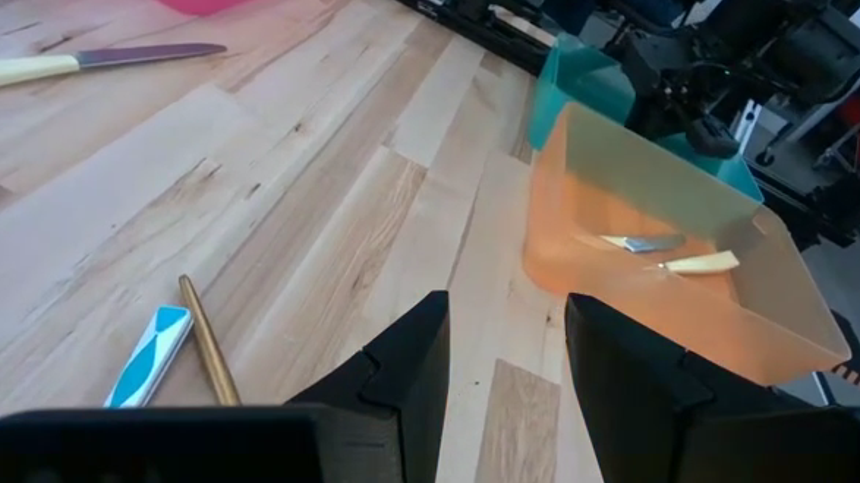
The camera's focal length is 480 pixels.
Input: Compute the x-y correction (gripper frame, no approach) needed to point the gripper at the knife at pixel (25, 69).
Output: left 26.8 cm, up 5.0 cm
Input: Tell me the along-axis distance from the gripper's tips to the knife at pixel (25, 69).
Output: about 19.3 cm
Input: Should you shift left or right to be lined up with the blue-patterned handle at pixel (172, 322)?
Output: left
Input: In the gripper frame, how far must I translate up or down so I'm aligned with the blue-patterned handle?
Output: down 5.7 cm
